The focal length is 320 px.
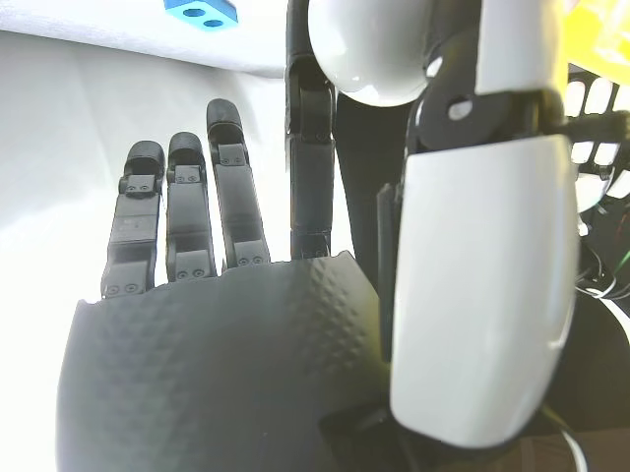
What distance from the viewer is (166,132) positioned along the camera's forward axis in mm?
315

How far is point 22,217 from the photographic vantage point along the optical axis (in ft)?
0.758

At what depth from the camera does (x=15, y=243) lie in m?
0.229
